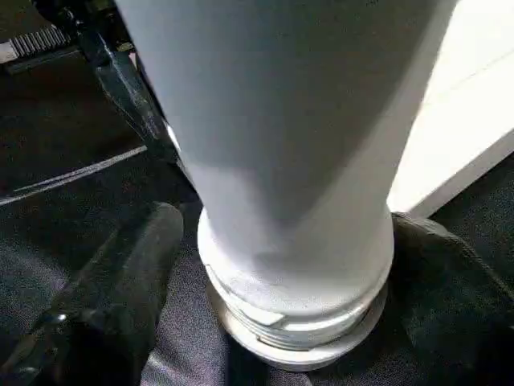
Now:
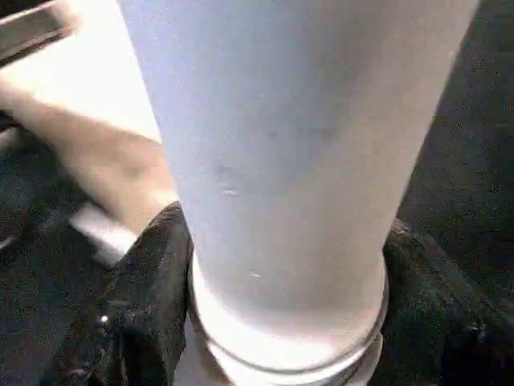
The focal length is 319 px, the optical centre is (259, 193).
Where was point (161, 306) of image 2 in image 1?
on the gripper
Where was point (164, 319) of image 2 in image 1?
on the gripper
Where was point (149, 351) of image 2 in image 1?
on the gripper
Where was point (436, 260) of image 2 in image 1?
on the gripper
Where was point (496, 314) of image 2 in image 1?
on the gripper
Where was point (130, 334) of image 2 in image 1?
on the gripper
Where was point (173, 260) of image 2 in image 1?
on the gripper
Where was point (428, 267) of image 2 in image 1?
on the gripper
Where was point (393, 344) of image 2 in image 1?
on the gripper
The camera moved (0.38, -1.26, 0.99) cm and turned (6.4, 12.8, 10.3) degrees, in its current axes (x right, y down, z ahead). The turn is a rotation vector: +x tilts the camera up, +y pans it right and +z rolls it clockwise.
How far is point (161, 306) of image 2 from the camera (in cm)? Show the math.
Match in image 1: it moves with the camera, so can't triangulate
Depth ≈ 6.9 cm
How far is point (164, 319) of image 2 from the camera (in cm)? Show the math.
Match in image 1: it moves with the camera, so can't triangulate
Depth ≈ 7.0 cm
